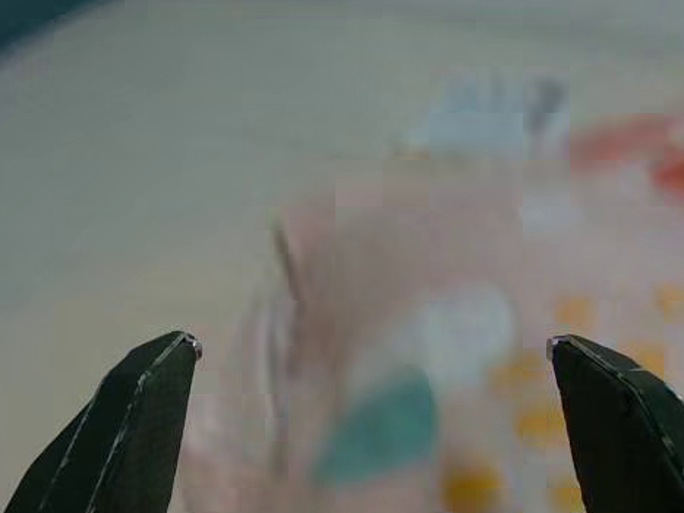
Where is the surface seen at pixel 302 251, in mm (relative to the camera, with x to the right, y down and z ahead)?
(-29, -4, 441)

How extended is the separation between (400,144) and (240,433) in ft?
1.145

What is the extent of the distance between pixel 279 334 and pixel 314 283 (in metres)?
0.050

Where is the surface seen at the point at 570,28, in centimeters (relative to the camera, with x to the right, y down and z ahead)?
(31.6, -31.5, 84.7)

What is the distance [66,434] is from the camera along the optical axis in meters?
0.076

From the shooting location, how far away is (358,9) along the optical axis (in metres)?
0.879

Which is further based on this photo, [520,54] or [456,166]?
[520,54]

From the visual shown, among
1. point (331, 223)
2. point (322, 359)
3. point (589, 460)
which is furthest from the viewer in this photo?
point (331, 223)

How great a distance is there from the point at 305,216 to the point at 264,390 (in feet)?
0.571

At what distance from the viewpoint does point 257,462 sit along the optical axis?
0.301 meters

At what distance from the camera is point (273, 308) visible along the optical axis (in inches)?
15.60

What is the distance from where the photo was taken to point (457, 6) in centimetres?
87.0

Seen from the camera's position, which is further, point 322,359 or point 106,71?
point 106,71

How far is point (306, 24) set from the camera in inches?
33.00

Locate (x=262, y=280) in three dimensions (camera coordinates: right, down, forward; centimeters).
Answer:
(-5.5, 1.7, 41.9)

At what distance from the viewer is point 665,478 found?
74 millimetres

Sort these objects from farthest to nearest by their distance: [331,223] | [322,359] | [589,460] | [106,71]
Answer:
[106,71] → [331,223] → [322,359] → [589,460]

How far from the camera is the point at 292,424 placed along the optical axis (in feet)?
1.044

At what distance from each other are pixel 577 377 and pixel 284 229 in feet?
1.228

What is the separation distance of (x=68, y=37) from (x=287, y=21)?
29.7cm

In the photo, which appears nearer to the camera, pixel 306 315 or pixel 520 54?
pixel 306 315

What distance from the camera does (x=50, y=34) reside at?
83.2 cm

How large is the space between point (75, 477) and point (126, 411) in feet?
0.037
